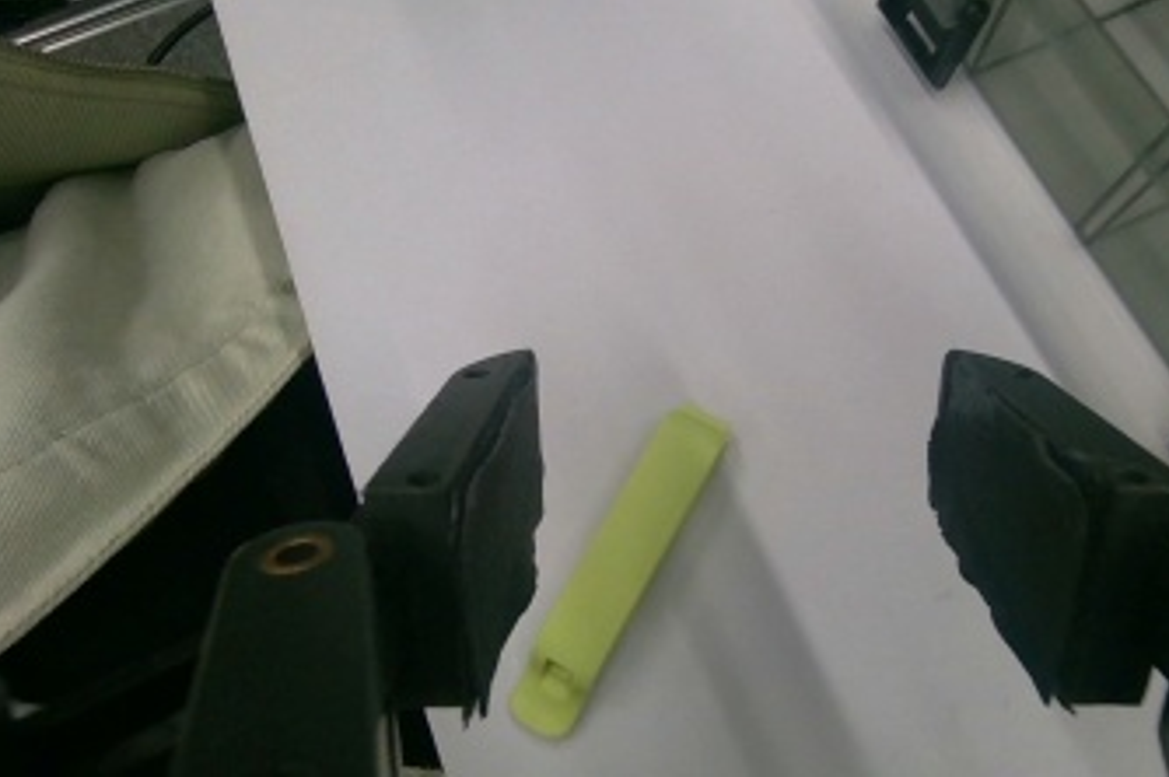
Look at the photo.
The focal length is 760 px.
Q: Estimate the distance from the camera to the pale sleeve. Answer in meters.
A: About 0.193 metres.
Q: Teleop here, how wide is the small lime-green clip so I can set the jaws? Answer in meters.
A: The small lime-green clip: about 0.013 metres.
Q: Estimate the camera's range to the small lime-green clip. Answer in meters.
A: The depth is 0.141 metres.
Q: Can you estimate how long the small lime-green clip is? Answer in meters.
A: My estimate is 0.068 metres.
